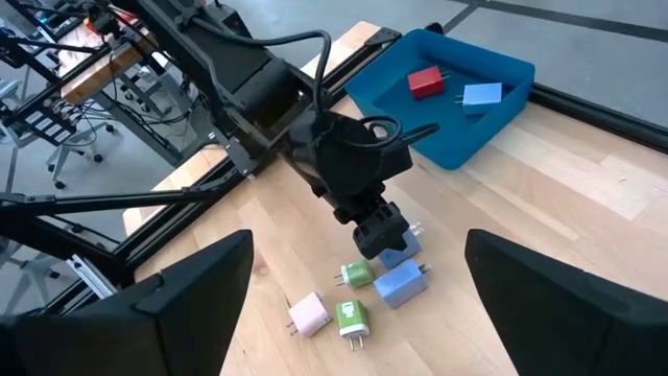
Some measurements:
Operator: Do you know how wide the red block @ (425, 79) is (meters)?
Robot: Approximately 0.056 meters
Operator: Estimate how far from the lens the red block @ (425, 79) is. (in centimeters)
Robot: Approximately 60.2 centimeters
